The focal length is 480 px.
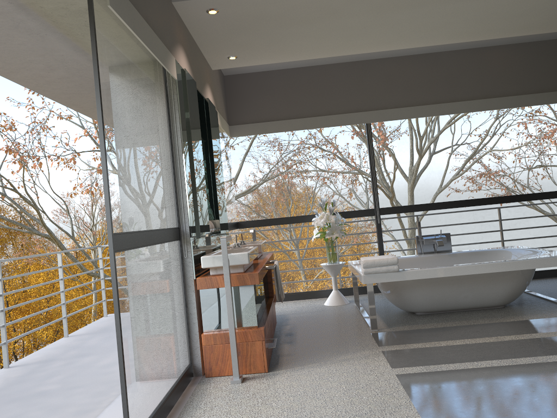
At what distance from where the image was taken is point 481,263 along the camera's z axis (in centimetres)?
431

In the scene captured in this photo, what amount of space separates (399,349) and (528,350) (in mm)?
879

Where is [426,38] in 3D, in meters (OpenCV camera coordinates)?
(1.54, -1.72, 5.00)

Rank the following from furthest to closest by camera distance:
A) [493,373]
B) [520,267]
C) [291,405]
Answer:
[520,267]
[493,373]
[291,405]

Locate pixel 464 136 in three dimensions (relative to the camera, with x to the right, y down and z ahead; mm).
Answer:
(3037, -1100, 7887)

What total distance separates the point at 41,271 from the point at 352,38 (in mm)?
3923

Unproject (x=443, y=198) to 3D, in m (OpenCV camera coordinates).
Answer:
(2.63, -0.08, 7.70)

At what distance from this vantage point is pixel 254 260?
444 cm

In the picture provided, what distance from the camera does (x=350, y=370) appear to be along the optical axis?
328 cm

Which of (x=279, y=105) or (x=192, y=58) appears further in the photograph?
(x=279, y=105)

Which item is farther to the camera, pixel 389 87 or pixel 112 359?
pixel 389 87

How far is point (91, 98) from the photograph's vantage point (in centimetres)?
435

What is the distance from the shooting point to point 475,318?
4394 millimetres

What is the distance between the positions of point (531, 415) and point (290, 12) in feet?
10.9

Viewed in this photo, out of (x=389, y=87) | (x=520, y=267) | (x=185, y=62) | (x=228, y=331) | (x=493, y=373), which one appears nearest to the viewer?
(x=493, y=373)

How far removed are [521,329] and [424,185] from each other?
4.08 m

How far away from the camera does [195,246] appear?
142 inches

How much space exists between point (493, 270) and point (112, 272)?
3.34 metres

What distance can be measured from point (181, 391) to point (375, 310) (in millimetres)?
1891

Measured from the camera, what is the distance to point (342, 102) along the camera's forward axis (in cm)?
622

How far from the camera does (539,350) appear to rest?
3.31 meters

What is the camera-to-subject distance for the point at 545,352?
3.26m

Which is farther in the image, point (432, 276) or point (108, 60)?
point (108, 60)
